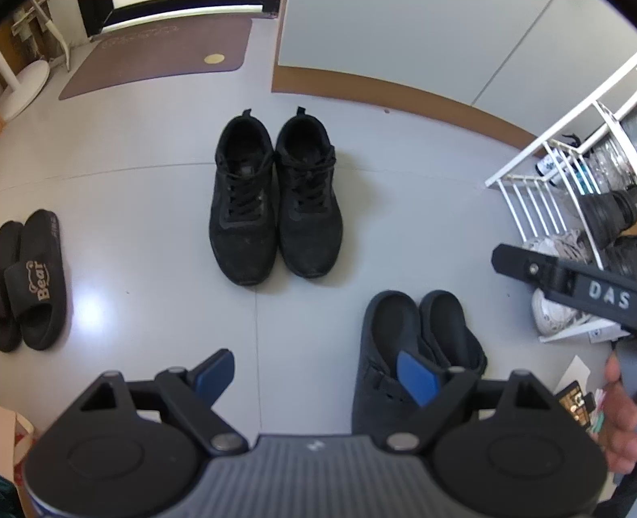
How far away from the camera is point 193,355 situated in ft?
1.332

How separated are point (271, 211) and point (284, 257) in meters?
0.074

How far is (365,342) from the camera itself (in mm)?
427

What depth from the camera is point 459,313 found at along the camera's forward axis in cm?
48.4

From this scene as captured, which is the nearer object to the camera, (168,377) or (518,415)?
(518,415)

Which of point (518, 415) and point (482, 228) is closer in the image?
point (518, 415)

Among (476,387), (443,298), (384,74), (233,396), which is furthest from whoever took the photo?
(384,74)

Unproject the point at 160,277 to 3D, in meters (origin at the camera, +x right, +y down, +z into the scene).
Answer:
(-0.257, 0.027, 0.437)

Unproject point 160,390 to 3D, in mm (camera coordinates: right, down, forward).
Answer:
(-51, 41, 79)

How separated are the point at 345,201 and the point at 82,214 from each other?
0.520 meters

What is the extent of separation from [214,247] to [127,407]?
15.37 inches

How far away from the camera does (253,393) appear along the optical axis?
404mm

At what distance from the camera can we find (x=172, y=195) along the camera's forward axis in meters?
0.491

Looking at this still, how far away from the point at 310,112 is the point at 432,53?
313 mm

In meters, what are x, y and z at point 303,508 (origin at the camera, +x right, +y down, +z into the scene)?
(-0.002, 0.043, 0.038)

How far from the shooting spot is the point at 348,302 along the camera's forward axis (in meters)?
0.483

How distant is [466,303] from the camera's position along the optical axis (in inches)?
20.82

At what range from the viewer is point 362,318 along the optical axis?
0.477 metres

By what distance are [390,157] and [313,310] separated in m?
0.380

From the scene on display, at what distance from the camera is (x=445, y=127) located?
27.86 inches

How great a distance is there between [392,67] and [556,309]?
616 millimetres

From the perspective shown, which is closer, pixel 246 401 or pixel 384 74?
pixel 246 401

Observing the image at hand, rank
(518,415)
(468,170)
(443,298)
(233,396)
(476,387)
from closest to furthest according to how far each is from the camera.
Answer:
(518,415) → (476,387) → (233,396) → (443,298) → (468,170)
